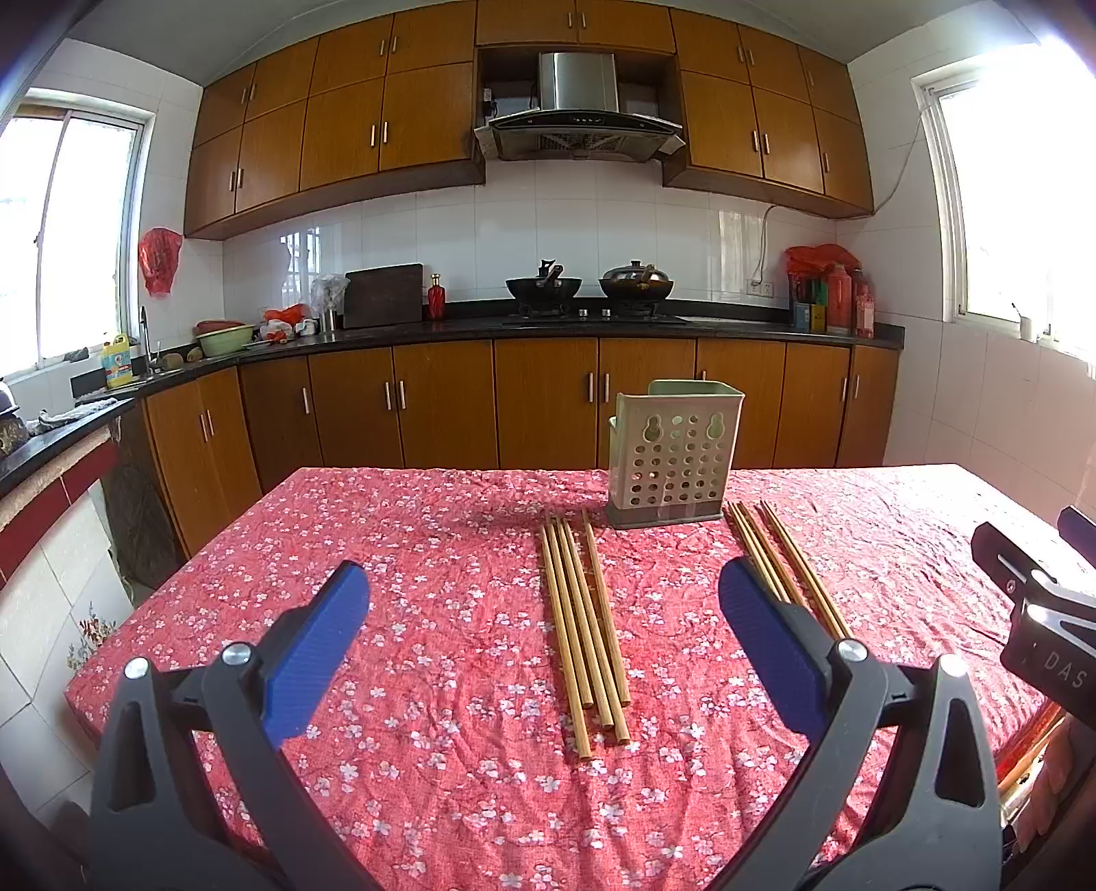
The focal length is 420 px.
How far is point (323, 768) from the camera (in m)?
0.165
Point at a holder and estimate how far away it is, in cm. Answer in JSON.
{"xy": [675, 452], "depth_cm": 41.0}
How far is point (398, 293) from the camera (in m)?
1.881
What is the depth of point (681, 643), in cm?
27.5
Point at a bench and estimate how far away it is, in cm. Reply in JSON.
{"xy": [410, 548], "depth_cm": 39.9}
